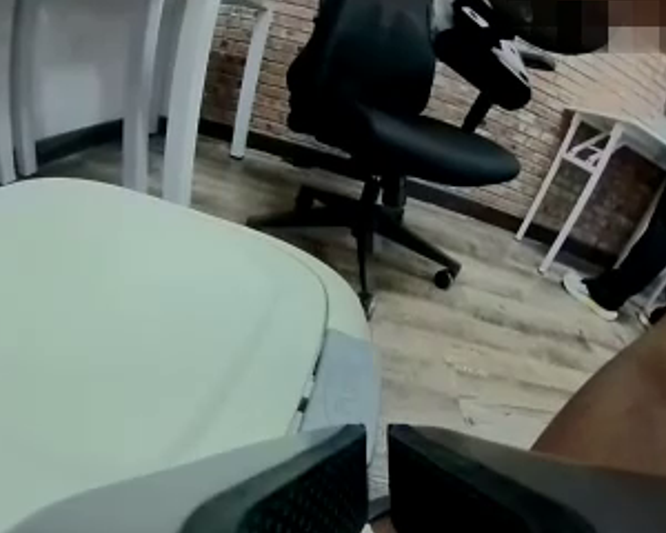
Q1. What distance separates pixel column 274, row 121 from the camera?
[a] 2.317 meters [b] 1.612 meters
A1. b

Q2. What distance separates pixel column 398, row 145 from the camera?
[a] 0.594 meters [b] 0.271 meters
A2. a

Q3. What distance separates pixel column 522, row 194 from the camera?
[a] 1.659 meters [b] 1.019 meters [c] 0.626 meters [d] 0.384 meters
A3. a

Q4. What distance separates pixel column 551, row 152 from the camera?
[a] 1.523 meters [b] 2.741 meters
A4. a

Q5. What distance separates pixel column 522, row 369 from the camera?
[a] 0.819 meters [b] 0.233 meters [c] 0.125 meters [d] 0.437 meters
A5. a

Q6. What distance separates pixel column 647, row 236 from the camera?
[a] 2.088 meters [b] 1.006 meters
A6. b

